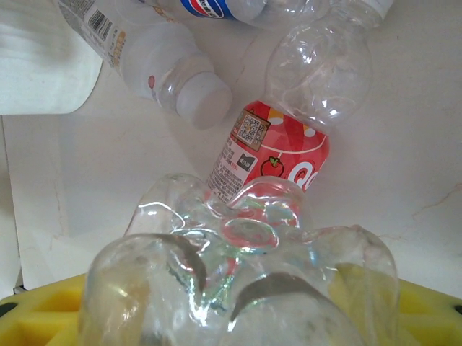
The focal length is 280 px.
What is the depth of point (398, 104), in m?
0.168
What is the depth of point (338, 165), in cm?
19.3
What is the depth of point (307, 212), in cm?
20.5
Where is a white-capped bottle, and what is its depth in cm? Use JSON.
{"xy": [151, 50], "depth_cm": 20.0}
